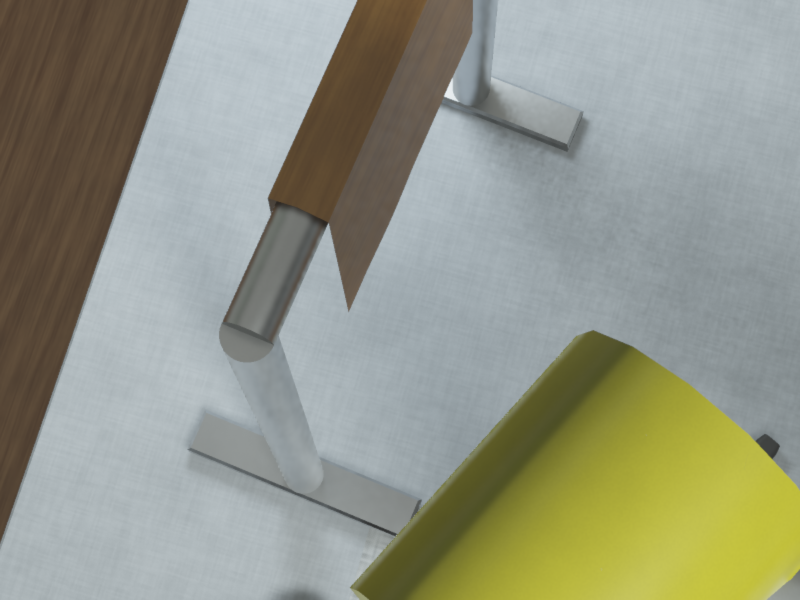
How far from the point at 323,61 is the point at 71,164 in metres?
0.95

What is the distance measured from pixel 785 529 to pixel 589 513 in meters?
0.06

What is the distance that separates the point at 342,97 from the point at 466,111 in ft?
1.56

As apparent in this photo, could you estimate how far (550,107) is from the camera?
1352 millimetres

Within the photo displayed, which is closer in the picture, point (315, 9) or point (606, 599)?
point (606, 599)

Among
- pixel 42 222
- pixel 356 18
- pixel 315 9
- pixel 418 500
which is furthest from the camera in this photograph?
pixel 42 222

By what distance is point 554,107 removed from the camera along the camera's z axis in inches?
53.22

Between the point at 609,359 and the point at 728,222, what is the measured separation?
2.602 feet

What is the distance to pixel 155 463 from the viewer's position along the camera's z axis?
130.7 centimetres

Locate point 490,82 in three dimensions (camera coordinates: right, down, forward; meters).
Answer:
(0.063, -0.152, 1.340)

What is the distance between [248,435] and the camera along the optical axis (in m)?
1.30

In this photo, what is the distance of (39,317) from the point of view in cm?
222.2

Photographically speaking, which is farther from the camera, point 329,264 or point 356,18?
point 329,264

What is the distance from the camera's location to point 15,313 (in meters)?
2.22

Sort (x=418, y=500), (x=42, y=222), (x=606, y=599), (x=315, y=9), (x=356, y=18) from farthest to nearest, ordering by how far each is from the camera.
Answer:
1. (x=42, y=222)
2. (x=315, y=9)
3. (x=418, y=500)
4. (x=356, y=18)
5. (x=606, y=599)

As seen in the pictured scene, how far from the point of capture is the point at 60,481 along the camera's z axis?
130.5 centimetres

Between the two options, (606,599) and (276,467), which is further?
(276,467)

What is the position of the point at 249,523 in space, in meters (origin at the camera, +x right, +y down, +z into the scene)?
(-0.102, 0.151, 1.296)

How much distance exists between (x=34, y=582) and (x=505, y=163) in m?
0.44

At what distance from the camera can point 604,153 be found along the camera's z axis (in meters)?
1.36

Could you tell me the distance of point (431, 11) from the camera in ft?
3.06

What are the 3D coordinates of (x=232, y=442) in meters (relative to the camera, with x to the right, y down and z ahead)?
(-0.114, 0.097, 1.297)

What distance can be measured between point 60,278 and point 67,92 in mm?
230
